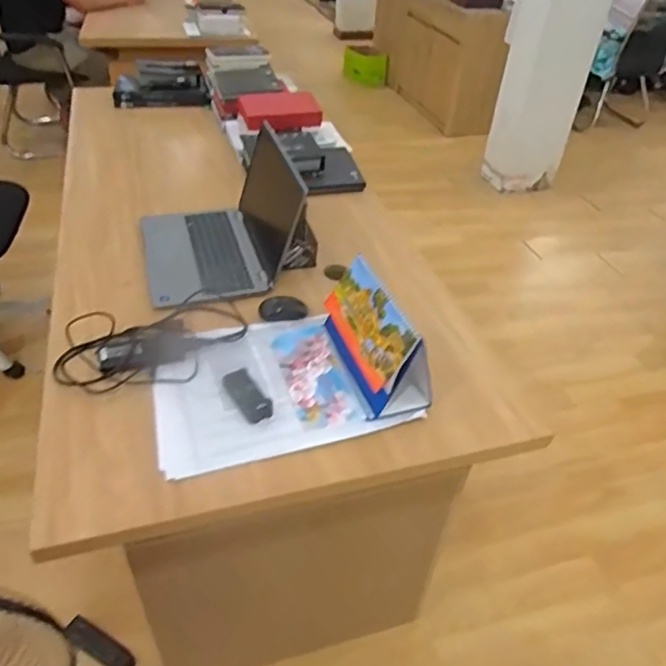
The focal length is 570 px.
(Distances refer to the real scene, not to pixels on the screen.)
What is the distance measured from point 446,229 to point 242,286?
5.836ft

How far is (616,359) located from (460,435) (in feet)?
4.84

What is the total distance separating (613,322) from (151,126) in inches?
73.20

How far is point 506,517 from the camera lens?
1594 millimetres

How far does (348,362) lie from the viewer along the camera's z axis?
3.378 ft

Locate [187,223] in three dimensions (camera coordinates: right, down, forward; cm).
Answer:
(-33.5, -25.3, 132.3)

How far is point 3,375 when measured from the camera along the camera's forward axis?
1894 millimetres

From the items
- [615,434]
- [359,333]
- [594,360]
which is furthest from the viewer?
[594,360]

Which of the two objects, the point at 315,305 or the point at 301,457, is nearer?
the point at 301,457

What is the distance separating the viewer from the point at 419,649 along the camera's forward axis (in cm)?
137.4

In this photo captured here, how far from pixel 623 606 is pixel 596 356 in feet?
3.19

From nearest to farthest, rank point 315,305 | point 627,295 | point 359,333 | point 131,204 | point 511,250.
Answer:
point 359,333 < point 315,305 < point 131,204 < point 627,295 < point 511,250

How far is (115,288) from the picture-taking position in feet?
3.68

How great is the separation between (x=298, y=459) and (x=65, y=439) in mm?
358

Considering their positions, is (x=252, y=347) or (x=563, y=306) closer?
(x=252, y=347)

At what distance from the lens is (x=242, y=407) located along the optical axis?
3.054 ft

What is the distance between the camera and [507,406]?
1.01m

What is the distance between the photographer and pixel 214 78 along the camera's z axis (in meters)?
1.88

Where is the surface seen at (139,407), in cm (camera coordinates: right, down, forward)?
(-31.4, 12.1, 93.0)

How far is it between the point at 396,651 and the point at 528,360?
112.6 cm

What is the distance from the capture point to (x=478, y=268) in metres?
2.53

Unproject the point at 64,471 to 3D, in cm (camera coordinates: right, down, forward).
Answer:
(-39.0, 20.1, 83.3)

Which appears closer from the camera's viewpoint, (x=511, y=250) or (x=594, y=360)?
(x=594, y=360)
